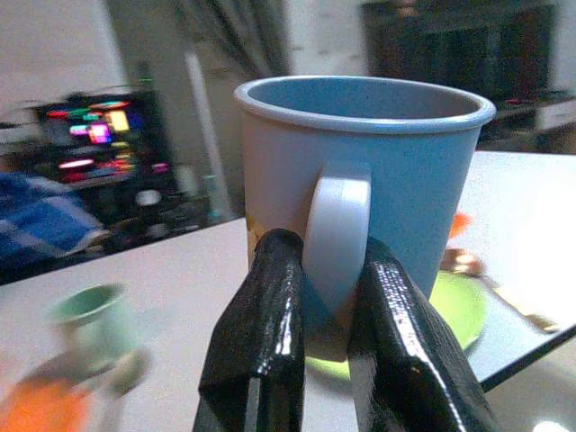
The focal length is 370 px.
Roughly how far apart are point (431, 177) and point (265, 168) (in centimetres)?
4.6

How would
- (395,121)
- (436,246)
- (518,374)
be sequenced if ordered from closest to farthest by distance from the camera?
(395,121)
(436,246)
(518,374)

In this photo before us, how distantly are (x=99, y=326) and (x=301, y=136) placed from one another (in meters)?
0.399

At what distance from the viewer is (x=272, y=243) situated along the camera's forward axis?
0.285ft

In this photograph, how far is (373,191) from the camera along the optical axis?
0.308 ft

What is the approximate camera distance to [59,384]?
0.385m

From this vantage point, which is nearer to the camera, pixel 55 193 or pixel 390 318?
pixel 390 318

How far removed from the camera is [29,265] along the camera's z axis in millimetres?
831

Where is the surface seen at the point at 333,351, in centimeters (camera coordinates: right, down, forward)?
(1.0, 3.1, 8.3)

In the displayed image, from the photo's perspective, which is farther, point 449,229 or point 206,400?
point 449,229

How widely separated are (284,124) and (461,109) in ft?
0.227

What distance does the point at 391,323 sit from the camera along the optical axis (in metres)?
0.061

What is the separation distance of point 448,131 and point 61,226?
37.91 inches

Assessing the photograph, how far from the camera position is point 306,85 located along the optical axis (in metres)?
0.154

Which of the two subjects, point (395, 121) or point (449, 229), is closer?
point (395, 121)

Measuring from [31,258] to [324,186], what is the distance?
961 millimetres

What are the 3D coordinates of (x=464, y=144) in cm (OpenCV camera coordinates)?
(4.8, -2.0, 9.9)

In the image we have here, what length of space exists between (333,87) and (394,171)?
78mm

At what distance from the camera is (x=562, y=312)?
381 mm

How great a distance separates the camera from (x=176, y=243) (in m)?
0.791

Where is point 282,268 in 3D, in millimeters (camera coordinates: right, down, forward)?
(-2, 10, 73)

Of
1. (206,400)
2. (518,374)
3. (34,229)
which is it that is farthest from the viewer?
(34,229)

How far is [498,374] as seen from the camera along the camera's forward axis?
323mm
